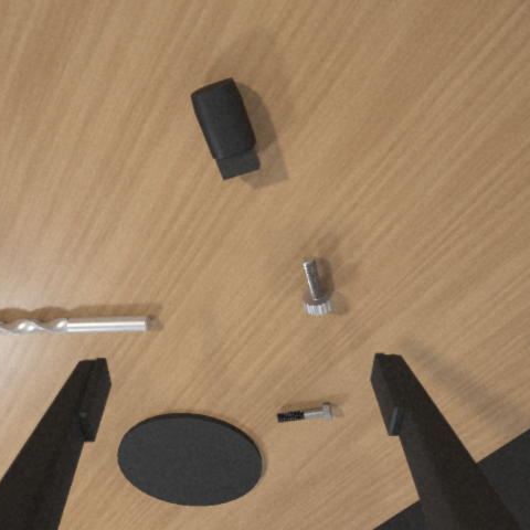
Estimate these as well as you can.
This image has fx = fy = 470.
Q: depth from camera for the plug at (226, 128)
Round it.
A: 0.18 metres
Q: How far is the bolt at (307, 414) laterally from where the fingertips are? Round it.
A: 0.04 metres right
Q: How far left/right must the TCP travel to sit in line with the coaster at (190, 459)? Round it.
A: 0.03 metres left
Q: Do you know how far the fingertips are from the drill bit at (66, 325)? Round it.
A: 0.16 metres
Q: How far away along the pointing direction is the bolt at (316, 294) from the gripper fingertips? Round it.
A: 0.10 metres
